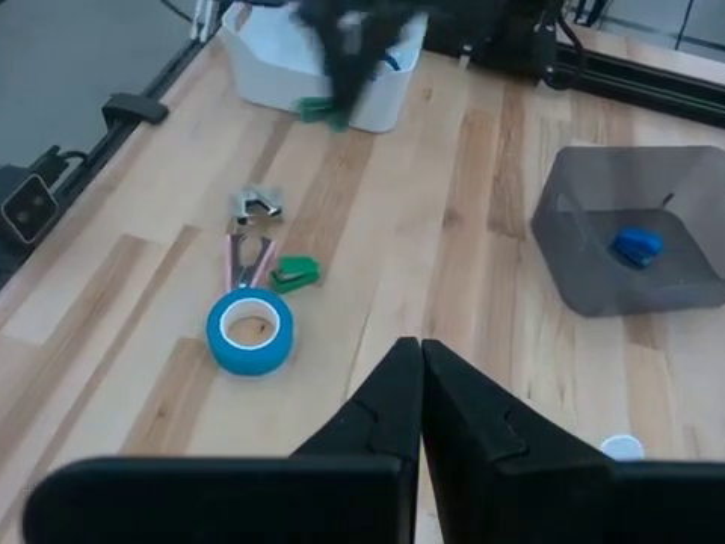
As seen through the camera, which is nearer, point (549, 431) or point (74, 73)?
point (549, 431)

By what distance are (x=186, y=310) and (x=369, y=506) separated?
37.8cm

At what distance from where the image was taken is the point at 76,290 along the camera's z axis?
384 millimetres

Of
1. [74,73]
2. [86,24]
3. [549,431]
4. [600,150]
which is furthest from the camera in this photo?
[86,24]

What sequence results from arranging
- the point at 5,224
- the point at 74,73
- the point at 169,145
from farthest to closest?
the point at 74,73 > the point at 169,145 > the point at 5,224

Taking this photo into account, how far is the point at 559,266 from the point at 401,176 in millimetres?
180

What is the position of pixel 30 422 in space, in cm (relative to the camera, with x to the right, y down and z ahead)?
(-21.9, 9.9, 32.6)

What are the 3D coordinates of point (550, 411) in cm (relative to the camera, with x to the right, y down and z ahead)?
(14.5, 10.8, 37.5)

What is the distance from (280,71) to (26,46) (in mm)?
2142

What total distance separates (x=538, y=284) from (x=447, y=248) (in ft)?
0.29

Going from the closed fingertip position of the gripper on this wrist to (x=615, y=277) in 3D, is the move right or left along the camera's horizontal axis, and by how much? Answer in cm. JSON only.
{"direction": "right", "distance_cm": 18.8}

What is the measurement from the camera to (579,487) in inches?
1.51

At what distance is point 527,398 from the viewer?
379 millimetres

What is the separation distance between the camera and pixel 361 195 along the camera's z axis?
0.48 meters

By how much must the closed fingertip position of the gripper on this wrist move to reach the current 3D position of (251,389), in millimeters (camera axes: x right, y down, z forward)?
(-93, 66, 248)

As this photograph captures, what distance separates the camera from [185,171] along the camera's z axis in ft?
1.55

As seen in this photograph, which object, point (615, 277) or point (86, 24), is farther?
point (86, 24)

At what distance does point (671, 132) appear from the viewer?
24.18 inches

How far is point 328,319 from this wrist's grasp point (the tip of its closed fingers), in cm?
29.3

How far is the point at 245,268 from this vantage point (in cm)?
40.1

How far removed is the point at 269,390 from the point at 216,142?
0.886 feet

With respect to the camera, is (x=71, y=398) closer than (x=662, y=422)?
Yes

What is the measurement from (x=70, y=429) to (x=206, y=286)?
13.7cm

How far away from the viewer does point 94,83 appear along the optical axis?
6.407ft

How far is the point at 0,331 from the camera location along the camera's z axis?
0.36 m

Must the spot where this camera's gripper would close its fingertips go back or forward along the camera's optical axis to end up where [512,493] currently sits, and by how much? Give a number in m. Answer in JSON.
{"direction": "back", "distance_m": 0.057}

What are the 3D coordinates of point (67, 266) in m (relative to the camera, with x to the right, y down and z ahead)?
(-0.236, -0.004, 0.396)
